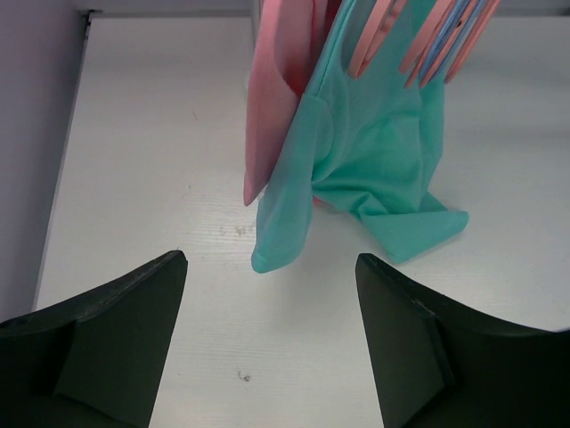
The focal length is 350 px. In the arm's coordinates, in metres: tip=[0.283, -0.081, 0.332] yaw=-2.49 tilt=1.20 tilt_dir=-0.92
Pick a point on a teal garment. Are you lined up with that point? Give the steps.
Teal garment: at (362, 147)
Going straight down, the gripper lands at: (277, 308)
Offset right in the picture ~ 0.114 m
Offset up in the picture ~ 0.209 m
Picture right, in the arm's axes = (cos(yaw), sin(yaw)) = (cos(-2.49), sin(-2.49)) = (-0.795, -0.606)
Picture up, in the arm's axes = (-sin(yaw), cos(yaw)) = (0.606, -0.795)
Move = offset right * picture right + offset up * picture up = 0.114 * (-0.795, -0.606) + 0.209 * (0.606, -0.795) = (0.036, -0.235) m
New position = tip + move = (0.283, -0.081) + (0.036, -0.235) = (0.319, -0.316) m
Length of the move = sqrt(0.036**2 + (-0.235)**2) = 0.238 m
Lined up (within 0.02 m)? 0.238 >= 0.02, so no
